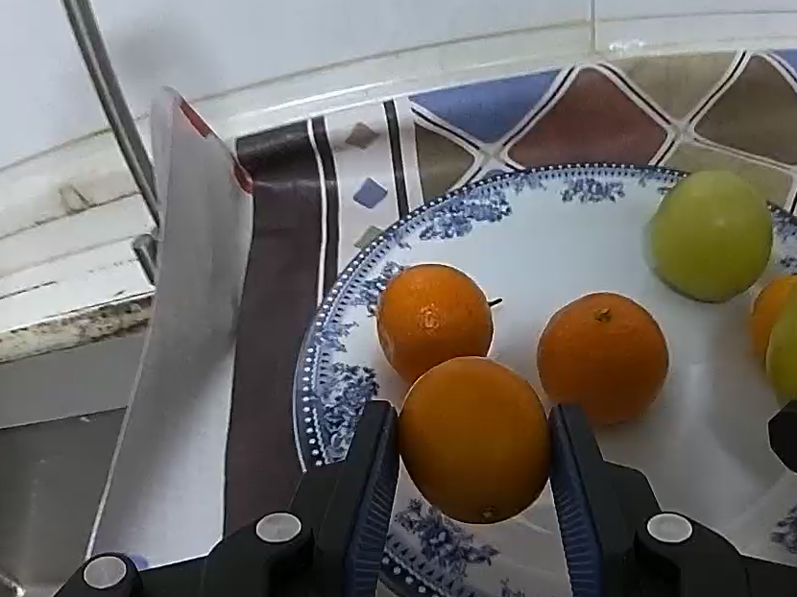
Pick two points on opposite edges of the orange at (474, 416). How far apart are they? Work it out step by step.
True size ≈ 3.2 cm
Opposite edges: (474, 357), (474, 522)
Size in the image = 522 - 357 = 165 px
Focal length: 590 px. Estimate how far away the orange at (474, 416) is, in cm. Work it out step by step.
Distance from the camera = focal length * true size / size in the image = 590 * 3.2 / 165 = 11.4 cm
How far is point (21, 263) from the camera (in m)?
0.277
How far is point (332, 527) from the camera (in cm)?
7.9
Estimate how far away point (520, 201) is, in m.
0.263
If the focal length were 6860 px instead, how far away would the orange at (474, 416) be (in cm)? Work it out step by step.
Distance from the camera = focal length * true size / size in the image = 6860 * 3.2 / 165 = 133.0 cm
